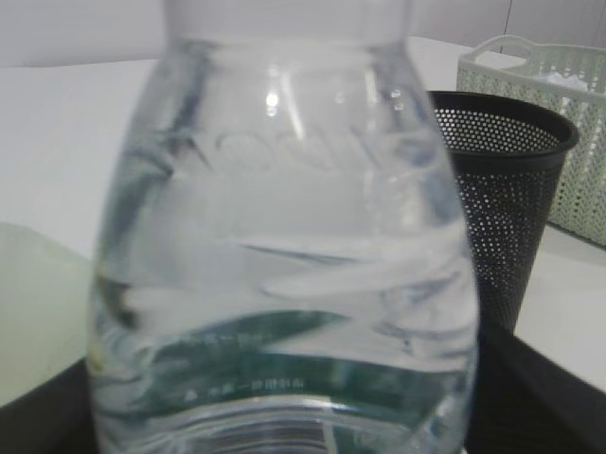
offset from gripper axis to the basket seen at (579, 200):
17.2 centimetres right, then 2.8 centimetres down
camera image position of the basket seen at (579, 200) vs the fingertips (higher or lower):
higher
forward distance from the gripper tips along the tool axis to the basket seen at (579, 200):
18.1 centimetres
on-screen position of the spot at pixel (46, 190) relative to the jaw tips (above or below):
above
